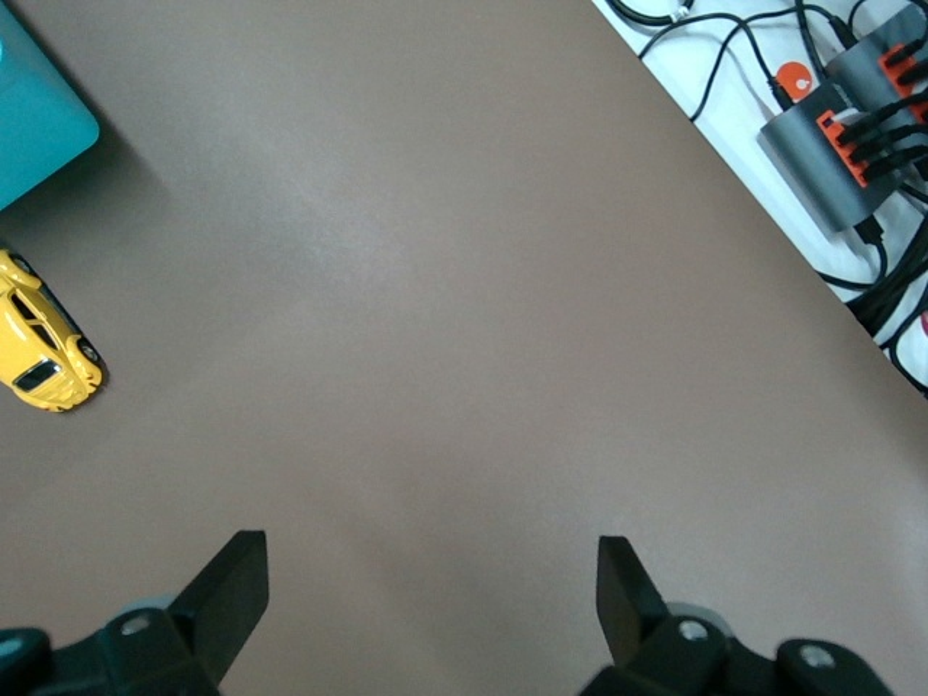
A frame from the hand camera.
how far do I still have to push forward to be even with the yellow beetle car
Answer:
7.0 inches
Looking at the image, how far left or right of the fingertips is the yellow beetle car?
Answer:
Left: 9.6 inches
wrist view, how much up or down to line the jaws with the yellow beetle car?
Answer:
Up: 1.6 inches
